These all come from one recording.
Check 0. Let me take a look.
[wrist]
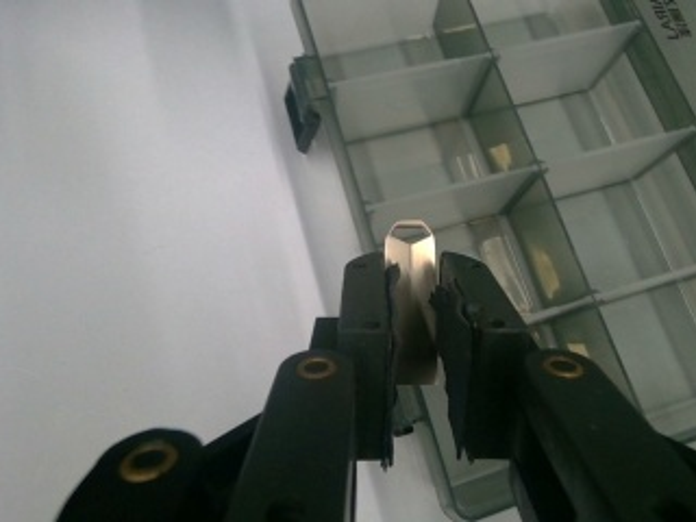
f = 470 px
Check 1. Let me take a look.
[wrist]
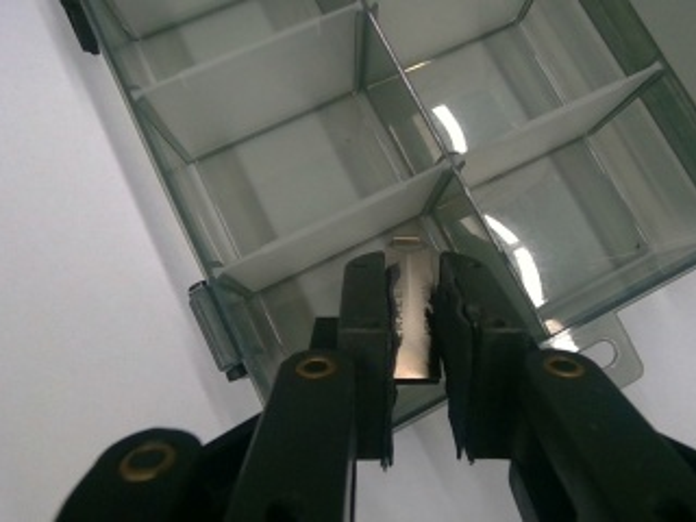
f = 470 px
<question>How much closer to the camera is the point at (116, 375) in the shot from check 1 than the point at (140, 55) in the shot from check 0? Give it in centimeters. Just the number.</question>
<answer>7.1</answer>
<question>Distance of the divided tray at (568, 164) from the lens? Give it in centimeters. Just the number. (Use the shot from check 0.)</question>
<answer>16.2</answer>
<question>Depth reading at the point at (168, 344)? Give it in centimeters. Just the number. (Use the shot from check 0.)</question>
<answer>17.9</answer>
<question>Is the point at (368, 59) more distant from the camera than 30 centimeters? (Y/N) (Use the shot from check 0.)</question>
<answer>N</answer>
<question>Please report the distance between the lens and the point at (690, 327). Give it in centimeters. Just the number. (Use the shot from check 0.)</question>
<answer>18.4</answer>
